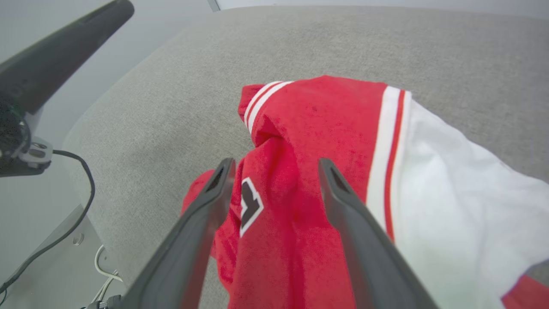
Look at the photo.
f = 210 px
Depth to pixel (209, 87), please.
Roughly 11.5in.
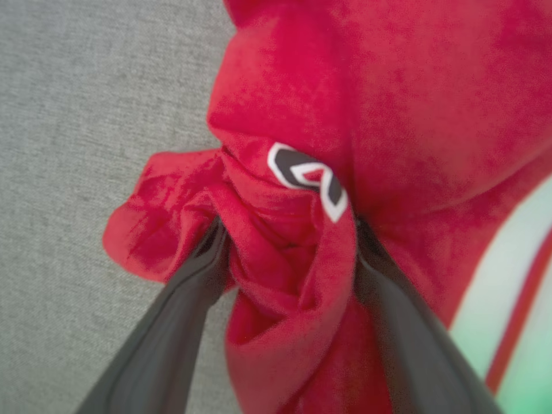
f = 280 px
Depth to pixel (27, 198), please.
Roughly 4.3in.
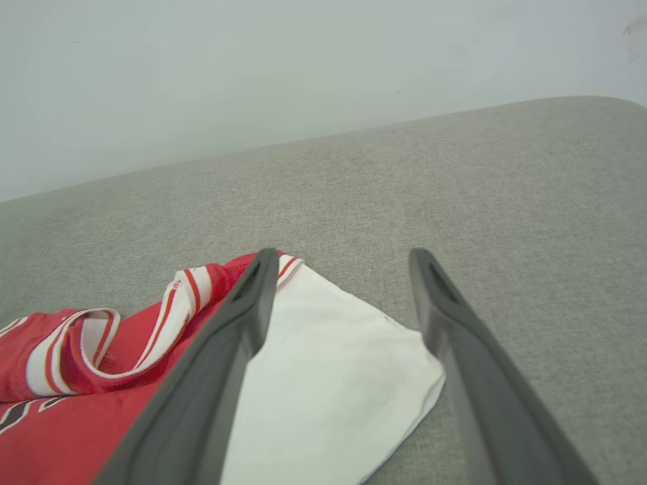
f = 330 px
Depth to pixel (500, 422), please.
Roughly 2.3in.
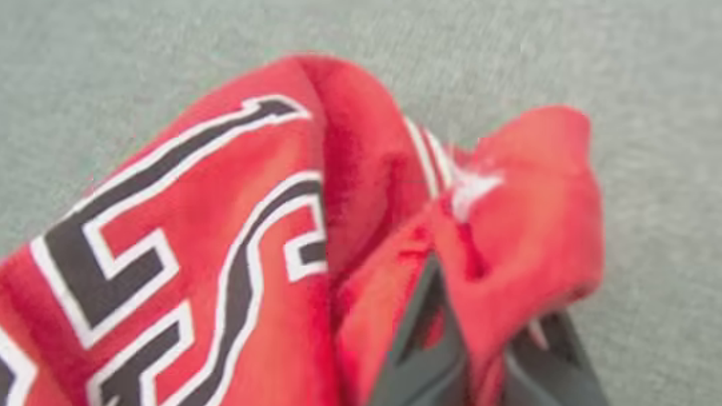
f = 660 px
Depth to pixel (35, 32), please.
Roughly 12.0in.
